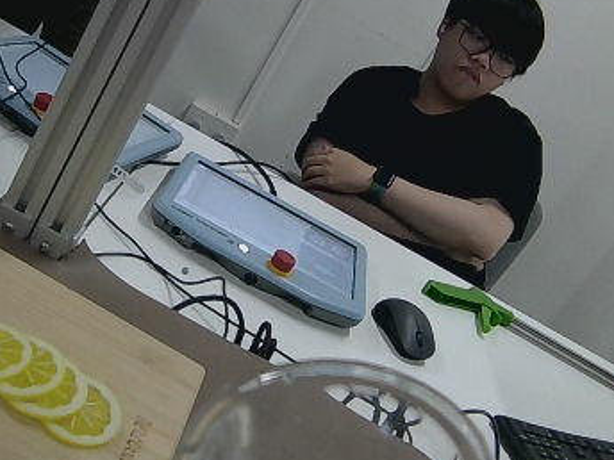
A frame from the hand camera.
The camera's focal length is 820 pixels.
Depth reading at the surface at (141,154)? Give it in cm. 107.9 cm
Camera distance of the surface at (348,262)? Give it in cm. 114.6 cm
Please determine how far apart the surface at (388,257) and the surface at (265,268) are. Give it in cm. 36.2 cm
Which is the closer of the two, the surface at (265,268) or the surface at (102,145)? The surface at (102,145)
